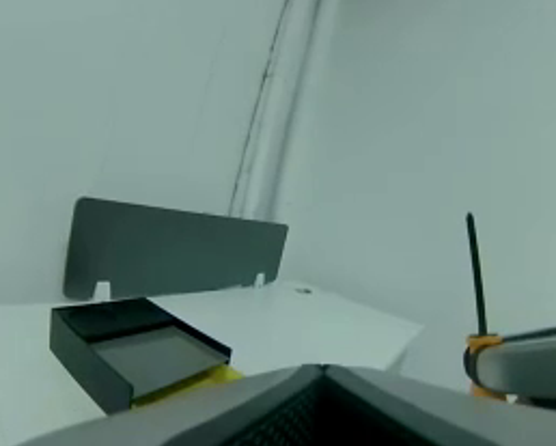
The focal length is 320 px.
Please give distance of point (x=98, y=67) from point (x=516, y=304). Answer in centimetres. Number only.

146.3

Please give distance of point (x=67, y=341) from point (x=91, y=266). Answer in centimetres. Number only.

28.7

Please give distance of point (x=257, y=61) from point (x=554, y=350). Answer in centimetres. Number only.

124.1

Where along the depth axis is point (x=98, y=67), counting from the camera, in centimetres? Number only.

71.6

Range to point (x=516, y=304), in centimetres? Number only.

94.9

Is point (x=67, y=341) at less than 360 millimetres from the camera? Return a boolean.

false

